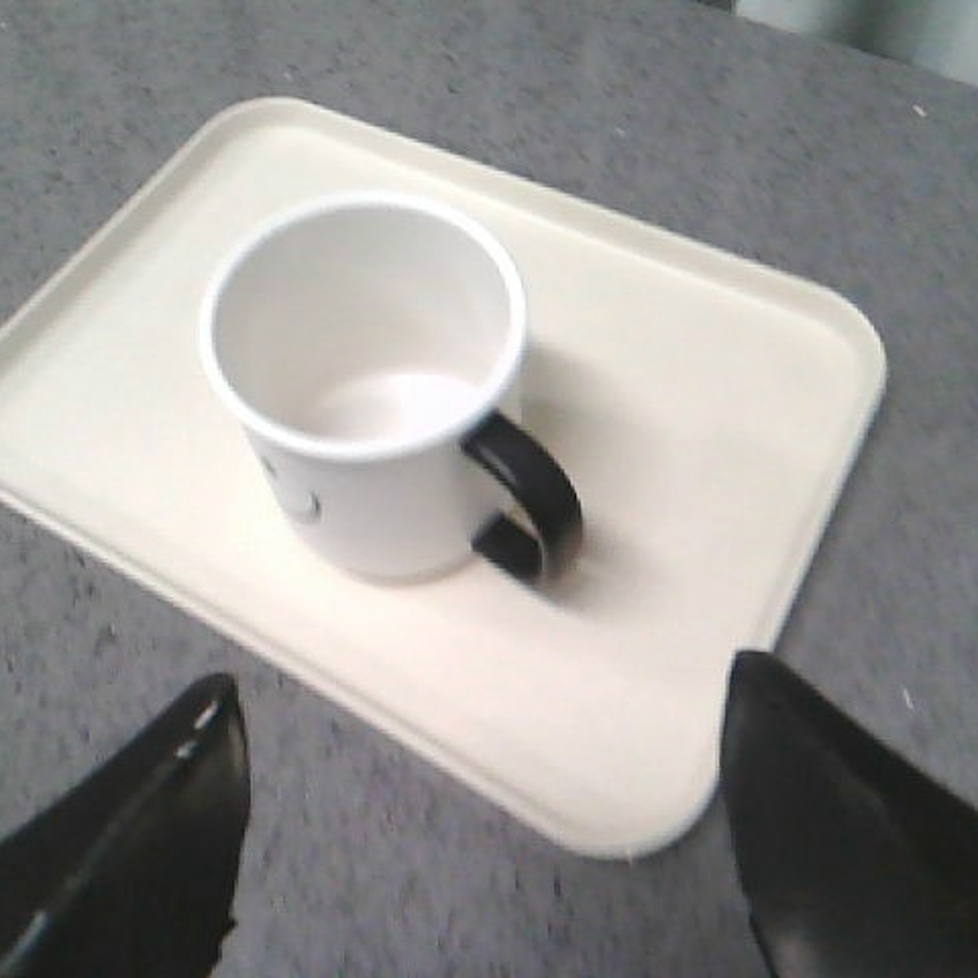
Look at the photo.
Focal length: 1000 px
If the handle at 526,504 got shoved toward the mug at 363,386, would it move to the right from the camera's view?
no

Suppose each object is pasted where the other one was. Is the handle at 526,504 now to the right or left of the mug at 363,386?
left

